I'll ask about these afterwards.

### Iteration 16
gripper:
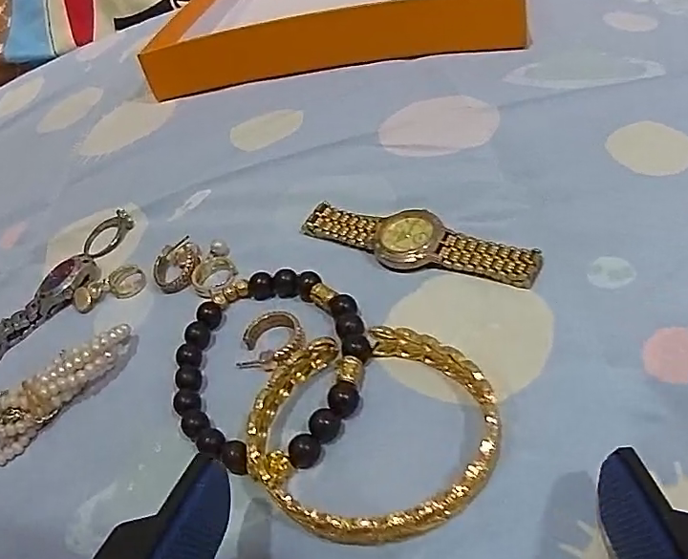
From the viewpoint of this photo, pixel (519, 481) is 4.9 inches away.
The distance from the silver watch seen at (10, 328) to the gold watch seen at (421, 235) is 6.3 inches.

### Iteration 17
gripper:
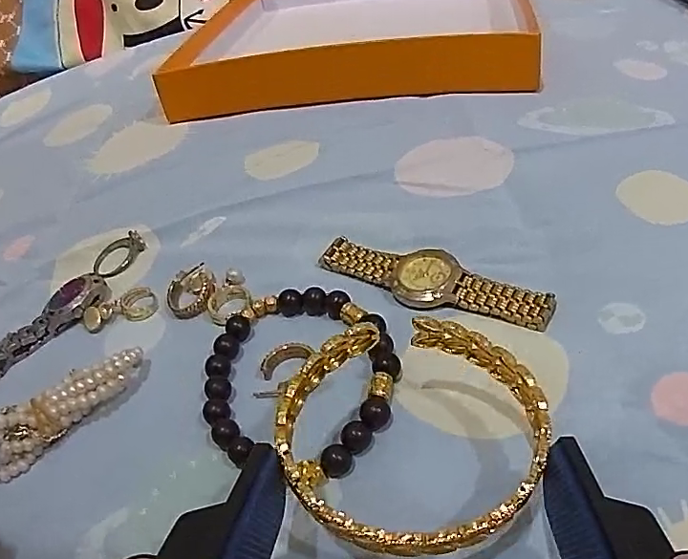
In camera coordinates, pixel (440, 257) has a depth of 7.5 inches.

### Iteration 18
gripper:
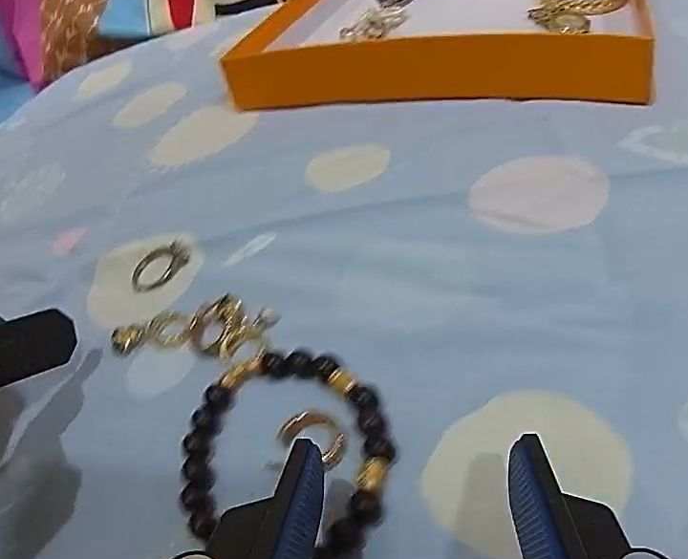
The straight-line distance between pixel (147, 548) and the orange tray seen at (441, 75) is 8.6 inches.
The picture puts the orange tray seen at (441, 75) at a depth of 9.9 inches.

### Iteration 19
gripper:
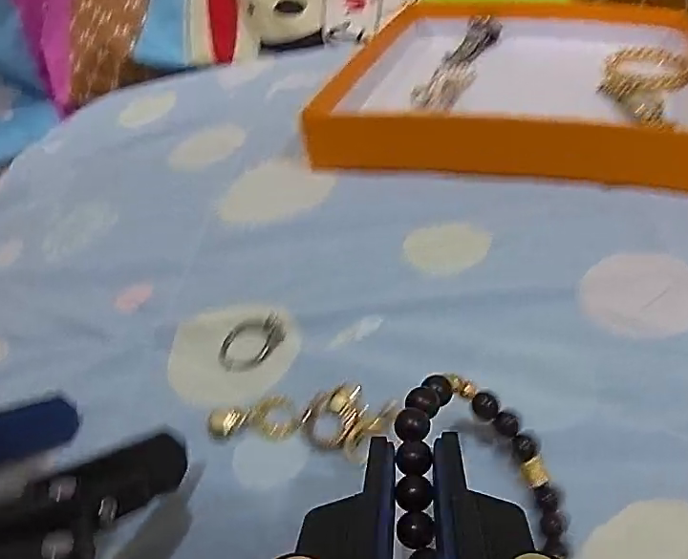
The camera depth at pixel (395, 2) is 19.0 inches.

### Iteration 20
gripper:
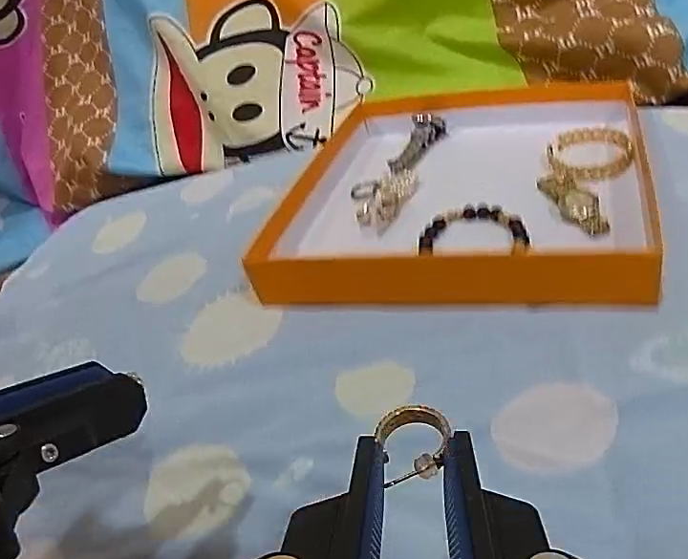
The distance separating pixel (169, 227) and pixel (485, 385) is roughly 11.4 inches.

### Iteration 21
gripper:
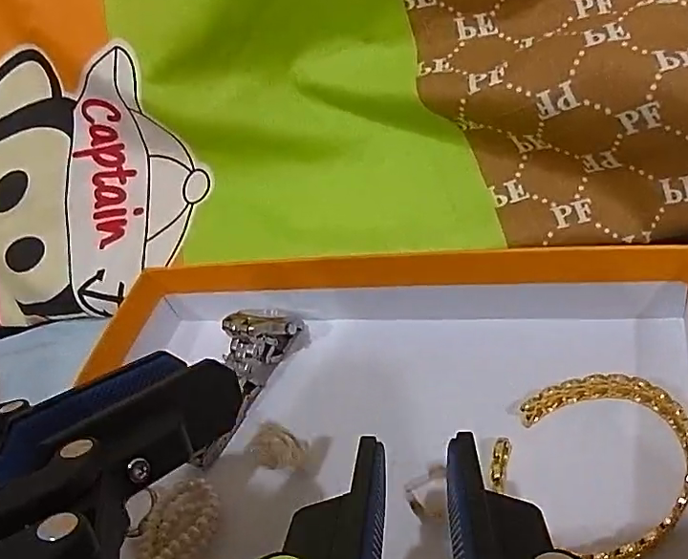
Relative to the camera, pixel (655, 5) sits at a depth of 7.6 inches.
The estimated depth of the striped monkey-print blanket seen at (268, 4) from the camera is 9.9 inches.
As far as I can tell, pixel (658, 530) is 4.8 inches from the camera.
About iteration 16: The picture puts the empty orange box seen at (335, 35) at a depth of 11.0 inches.
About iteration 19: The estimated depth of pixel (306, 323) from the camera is 8.6 inches.
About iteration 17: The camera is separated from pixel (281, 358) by 7.0 inches.
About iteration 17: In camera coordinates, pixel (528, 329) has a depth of 6.6 inches.
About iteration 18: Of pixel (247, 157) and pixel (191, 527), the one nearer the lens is pixel (191, 527).
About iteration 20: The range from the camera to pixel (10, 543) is 3.9 inches.
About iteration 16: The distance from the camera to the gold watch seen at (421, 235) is 7.1 inches.
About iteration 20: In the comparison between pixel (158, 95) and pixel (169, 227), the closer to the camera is pixel (169, 227).
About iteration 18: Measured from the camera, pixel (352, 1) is 15.8 inches away.
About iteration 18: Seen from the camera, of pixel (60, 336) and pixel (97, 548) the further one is pixel (60, 336).
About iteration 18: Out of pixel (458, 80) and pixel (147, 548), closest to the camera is pixel (147, 548).
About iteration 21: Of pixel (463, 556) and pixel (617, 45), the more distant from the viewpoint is pixel (617, 45).
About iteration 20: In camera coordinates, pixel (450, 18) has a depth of 19.2 inches.
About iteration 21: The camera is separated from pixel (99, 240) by 11.8 inches.
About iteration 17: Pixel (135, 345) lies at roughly 7.7 inches from the camera.
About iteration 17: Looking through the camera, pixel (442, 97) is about 11.2 inches away.
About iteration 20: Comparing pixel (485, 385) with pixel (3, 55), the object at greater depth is pixel (3, 55).
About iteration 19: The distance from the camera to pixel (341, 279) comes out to 9.1 inches.
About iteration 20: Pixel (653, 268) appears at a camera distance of 9.0 inches.
